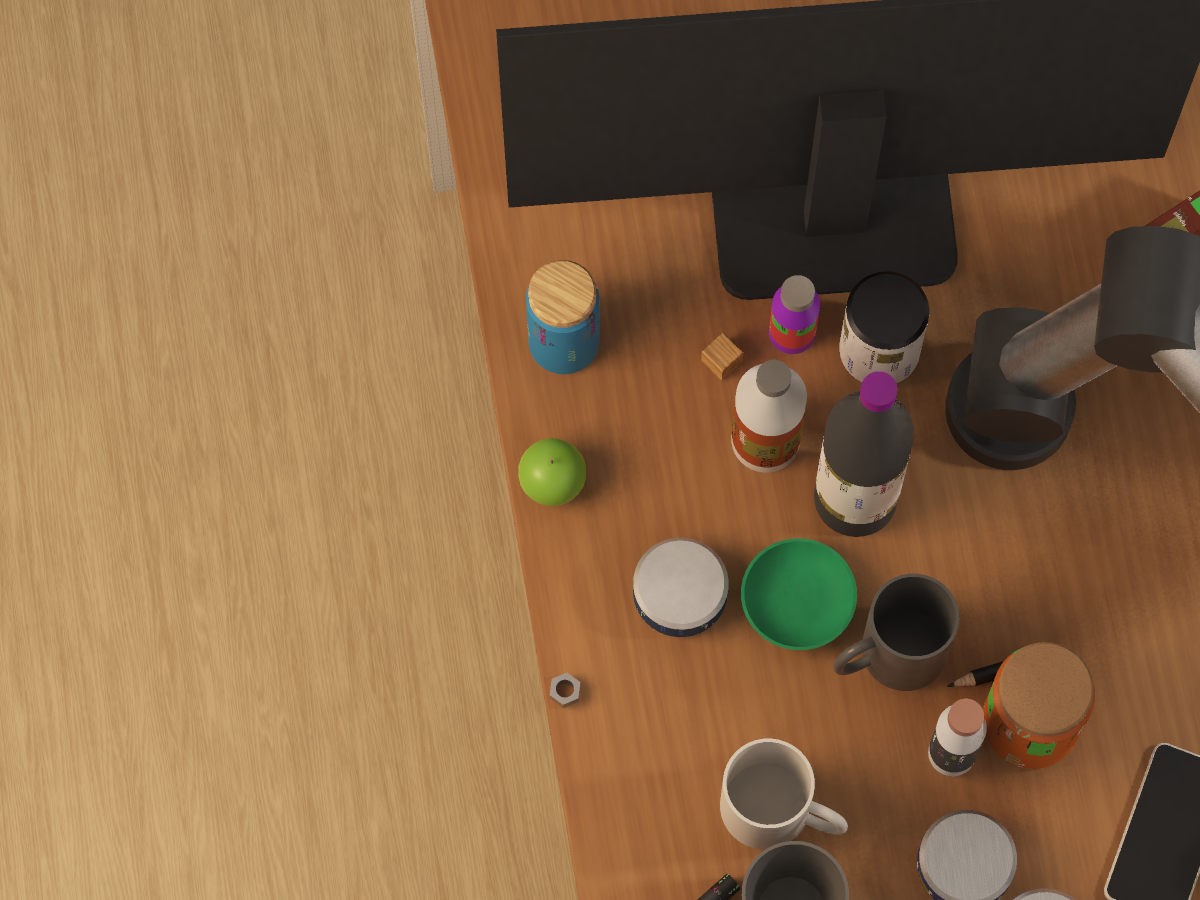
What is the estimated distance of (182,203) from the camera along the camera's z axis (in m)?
4.140

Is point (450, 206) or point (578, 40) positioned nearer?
point (578, 40)

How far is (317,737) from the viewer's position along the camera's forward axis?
3.948m

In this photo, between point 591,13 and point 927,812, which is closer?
point 927,812

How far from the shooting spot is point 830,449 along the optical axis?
3.134 m

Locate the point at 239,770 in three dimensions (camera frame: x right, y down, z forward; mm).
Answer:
(-387, 344, 3937)

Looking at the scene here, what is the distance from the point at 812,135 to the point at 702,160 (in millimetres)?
103

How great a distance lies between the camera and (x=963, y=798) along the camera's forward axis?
3230mm

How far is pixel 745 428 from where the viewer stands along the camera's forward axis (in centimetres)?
323.2

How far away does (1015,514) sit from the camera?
3311mm

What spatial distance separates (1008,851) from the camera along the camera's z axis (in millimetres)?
3179

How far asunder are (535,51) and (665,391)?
1.483 ft

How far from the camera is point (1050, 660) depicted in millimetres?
3140

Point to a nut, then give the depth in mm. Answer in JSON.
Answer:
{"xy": [565, 680], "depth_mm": 3253}

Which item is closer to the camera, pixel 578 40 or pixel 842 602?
pixel 578 40

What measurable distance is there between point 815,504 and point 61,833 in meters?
1.044

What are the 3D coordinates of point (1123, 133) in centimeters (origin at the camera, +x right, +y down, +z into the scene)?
(46.8, -28.3, 327.7)

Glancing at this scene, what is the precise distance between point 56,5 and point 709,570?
53.13 inches

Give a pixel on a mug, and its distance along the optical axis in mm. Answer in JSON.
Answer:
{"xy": [905, 634], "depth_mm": 3272}
